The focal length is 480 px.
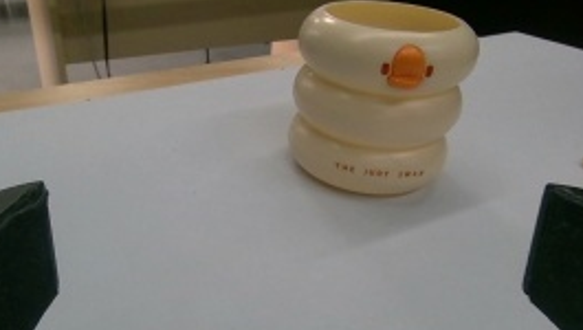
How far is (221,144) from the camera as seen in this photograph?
1.154ft

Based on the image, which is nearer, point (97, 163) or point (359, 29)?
point (359, 29)

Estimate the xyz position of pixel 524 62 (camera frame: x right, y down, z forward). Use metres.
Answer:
(0.262, -0.115, 0.580)

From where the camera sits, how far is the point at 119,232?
25.3 cm

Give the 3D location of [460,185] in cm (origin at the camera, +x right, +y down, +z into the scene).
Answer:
(11.2, 1.4, 33.1)

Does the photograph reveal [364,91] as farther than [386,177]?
No

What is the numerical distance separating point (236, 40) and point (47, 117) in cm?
150.6

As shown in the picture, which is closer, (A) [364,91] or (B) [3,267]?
(B) [3,267]

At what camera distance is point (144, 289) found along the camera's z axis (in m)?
0.218

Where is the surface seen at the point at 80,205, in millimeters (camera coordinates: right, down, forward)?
(-125, 24, 269)

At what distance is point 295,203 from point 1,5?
13.384 ft

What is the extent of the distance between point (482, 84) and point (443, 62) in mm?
275

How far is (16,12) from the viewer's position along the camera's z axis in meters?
3.345

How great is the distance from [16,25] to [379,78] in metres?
3.492

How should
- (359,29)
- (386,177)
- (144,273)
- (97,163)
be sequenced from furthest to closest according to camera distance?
(97,163), (386,177), (359,29), (144,273)

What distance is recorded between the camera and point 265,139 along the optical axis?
365 millimetres

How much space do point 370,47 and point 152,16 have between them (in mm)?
1485

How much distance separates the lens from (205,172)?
0.315 meters

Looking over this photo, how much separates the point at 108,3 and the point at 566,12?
4.150ft

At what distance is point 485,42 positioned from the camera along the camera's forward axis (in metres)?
0.642

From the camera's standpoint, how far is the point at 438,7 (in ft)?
5.026

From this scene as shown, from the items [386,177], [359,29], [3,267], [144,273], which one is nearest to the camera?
[3,267]

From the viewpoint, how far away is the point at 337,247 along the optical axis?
26.1cm
